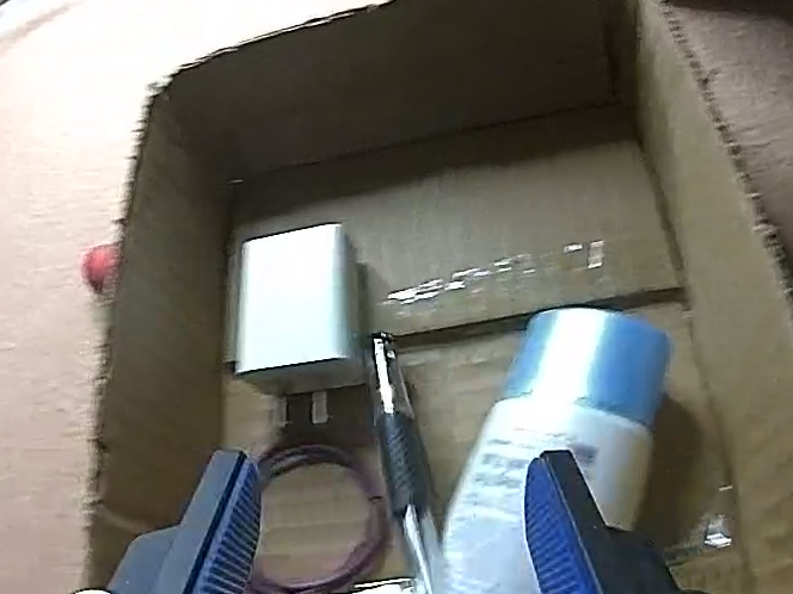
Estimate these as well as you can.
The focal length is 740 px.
If things can only be pushed leftward in the camera's view, which of the blue cap at (591, 362) or the white charger should be pushed to widen the gap between them?
a. the white charger b. the blue cap

a.

If the blue cap at (591, 362) were turned to face the white charger, would it be facing to the left or right in the photo?
a. right b. left

b.

